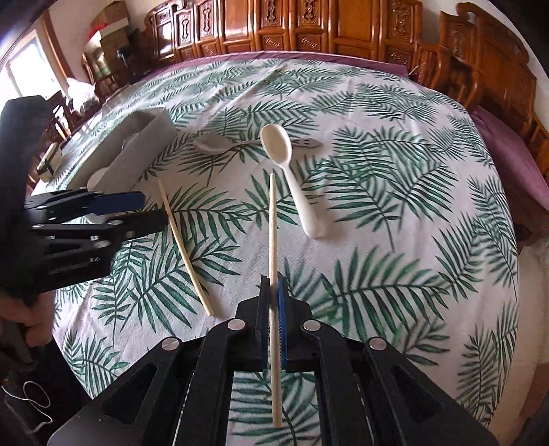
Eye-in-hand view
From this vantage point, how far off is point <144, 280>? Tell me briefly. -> The estimated depth of point <144, 280> from the camera is 18.2 centimetres.
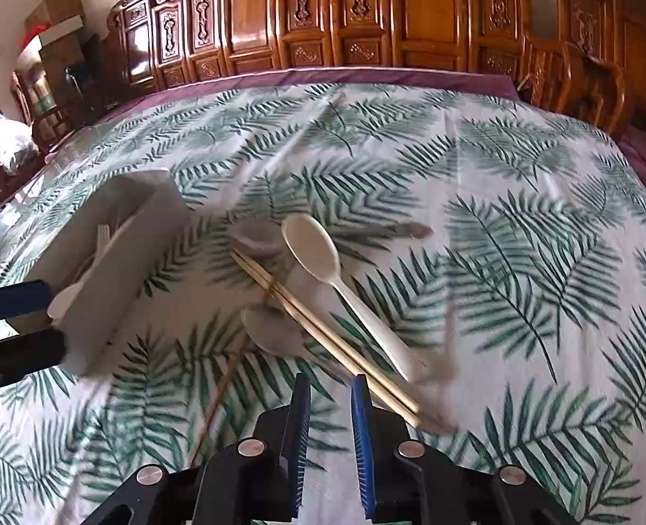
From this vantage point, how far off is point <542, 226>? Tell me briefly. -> The estimated depth of point <542, 226> from the camera is 25.3 centimetres.
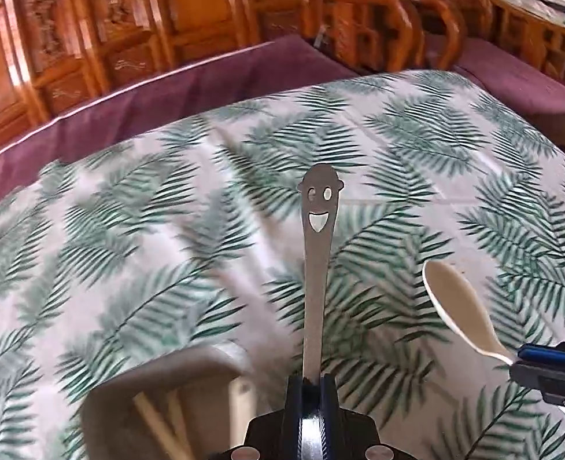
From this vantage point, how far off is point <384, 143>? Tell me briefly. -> The estimated depth of point <384, 143> from the camera is 43.2 centimetres.
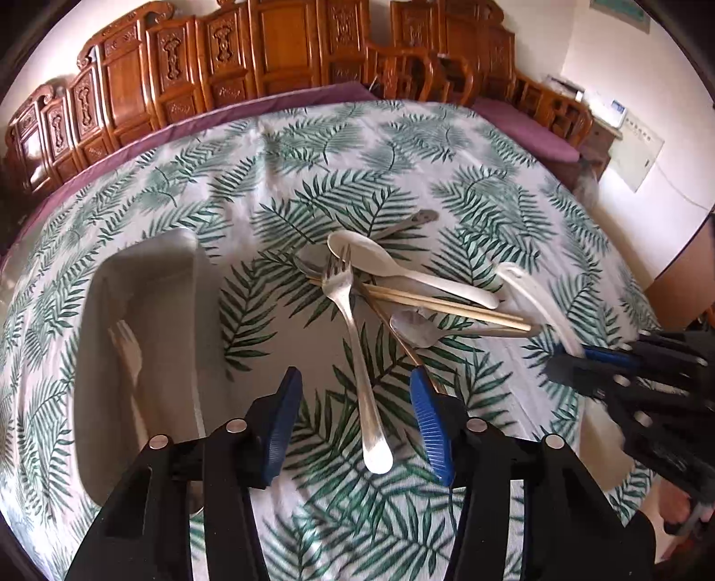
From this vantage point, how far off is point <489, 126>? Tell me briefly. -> The estimated depth of point <489, 126> from the camera is 46.8 centimetres.
